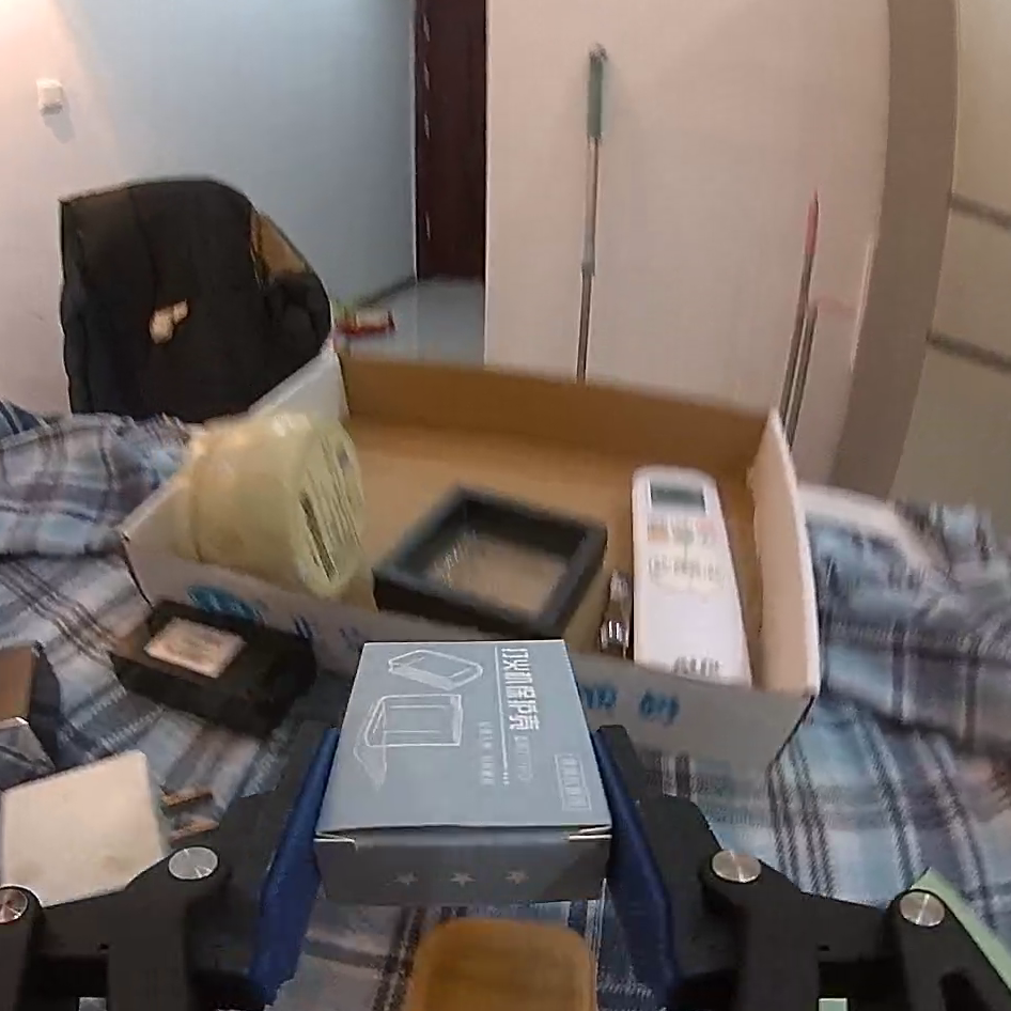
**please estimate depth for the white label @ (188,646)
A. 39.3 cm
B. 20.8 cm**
B. 20.8 cm

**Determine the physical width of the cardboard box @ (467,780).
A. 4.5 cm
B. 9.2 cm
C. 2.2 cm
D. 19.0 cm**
A. 4.5 cm

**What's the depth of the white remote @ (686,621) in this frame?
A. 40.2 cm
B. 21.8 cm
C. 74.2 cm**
B. 21.8 cm

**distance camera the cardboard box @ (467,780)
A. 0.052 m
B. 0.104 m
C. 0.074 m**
B. 0.104 m

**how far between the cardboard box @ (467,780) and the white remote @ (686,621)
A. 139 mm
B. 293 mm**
A. 139 mm

